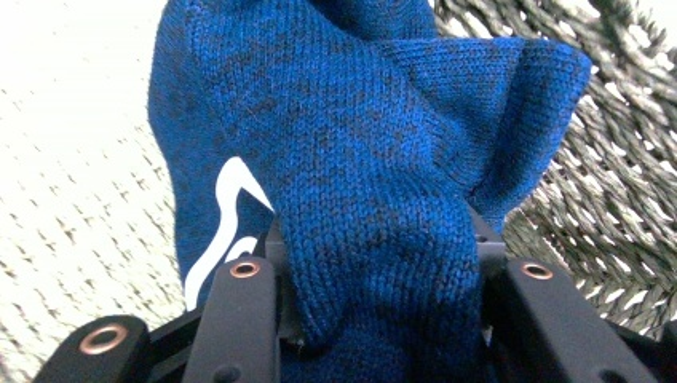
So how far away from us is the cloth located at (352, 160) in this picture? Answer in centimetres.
Around 7.9 centimetres.

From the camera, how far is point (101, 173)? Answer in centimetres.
17.9 centimetres or so.

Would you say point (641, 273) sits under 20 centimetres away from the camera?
Yes

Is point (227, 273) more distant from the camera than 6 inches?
No

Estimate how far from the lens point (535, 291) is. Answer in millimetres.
About 65 millimetres.

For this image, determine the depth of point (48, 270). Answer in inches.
That's 6.7 inches.

